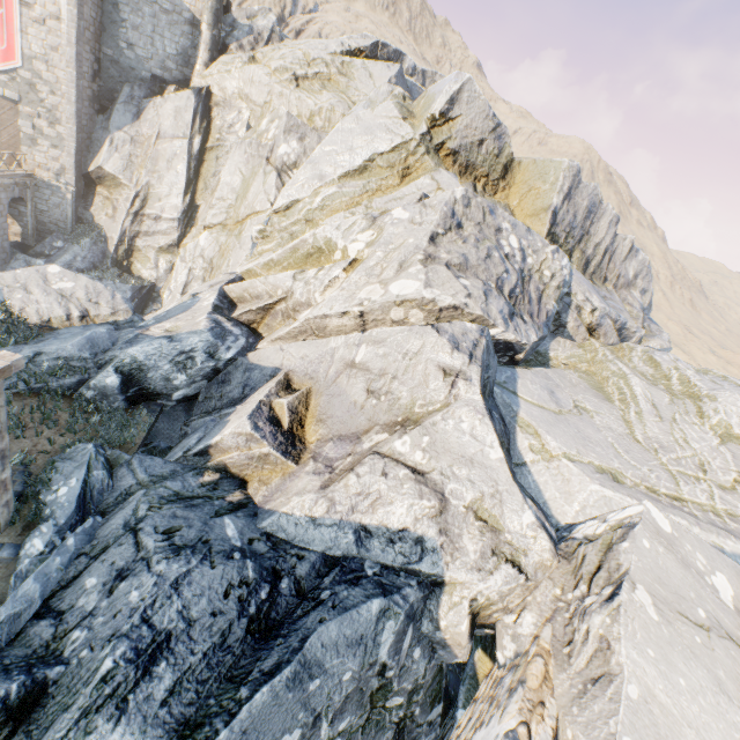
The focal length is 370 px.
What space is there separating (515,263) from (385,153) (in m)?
8.93

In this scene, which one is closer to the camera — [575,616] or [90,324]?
[575,616]

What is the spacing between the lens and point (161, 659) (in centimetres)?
383

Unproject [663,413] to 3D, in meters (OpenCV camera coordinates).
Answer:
(7.85, 1.16, 9.91)

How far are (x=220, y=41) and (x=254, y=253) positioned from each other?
63.4 ft

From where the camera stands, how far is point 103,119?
25.4 metres

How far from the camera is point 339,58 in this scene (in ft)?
79.6

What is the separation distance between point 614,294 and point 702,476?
1512cm

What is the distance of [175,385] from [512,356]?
9647mm

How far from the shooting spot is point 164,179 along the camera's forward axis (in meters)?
24.4

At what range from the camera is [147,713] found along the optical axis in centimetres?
348

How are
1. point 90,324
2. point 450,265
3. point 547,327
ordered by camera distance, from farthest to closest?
point 547,327 > point 90,324 > point 450,265

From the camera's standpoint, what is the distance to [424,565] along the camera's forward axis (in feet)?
16.1

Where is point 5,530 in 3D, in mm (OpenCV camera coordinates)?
(-5881, 2582, 5965)

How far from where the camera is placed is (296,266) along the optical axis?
39.7 ft

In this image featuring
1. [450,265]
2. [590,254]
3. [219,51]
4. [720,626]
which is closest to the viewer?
[720,626]

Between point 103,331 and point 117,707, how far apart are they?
31.1ft

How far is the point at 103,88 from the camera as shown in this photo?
25.2 meters

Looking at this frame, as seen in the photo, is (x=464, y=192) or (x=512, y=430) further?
(x=464, y=192)

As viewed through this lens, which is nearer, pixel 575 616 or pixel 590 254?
pixel 575 616

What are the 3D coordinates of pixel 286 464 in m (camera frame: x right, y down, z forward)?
(-1.53, 1.73, 6.77)

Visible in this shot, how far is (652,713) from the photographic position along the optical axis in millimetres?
3252

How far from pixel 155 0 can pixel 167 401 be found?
96.0 feet
